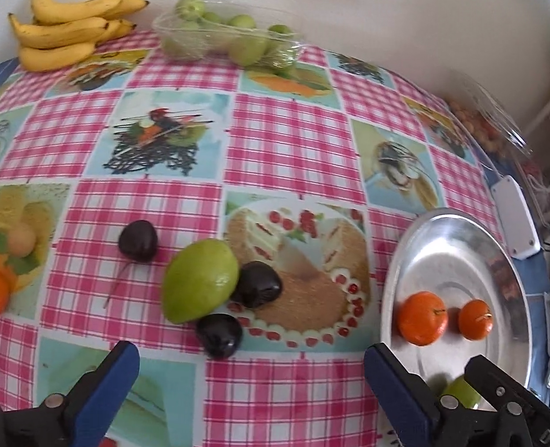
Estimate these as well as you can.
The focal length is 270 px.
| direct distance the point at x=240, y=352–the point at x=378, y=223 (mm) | 152 |
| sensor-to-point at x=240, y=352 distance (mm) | 149 |
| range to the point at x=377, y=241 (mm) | 211 |
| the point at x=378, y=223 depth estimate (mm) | 220 |
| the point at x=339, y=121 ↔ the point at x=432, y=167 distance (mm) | 127 |
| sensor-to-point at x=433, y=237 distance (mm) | 214 |
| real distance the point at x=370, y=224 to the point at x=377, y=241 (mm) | 15 |
